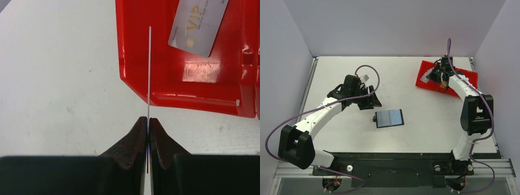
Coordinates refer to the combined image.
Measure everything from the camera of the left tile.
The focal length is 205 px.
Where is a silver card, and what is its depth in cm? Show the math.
Pixel: (200, 19)
Edges: (177, 7), (221, 21)
Apparent size = √((221 - 177)² + (21 - 7)²) = 46 px
Actual size ≈ 5.1 cm
Distance = focal length · actual size / apparent size = 205 · 5.1 / 46 = 22.7 cm
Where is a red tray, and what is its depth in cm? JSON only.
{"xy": [198, 98], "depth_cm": 20.0}
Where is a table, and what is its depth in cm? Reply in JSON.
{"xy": [48, 77], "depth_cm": 40.7}
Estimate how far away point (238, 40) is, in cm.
20.7
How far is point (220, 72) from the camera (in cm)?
22.1
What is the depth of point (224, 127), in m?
0.236
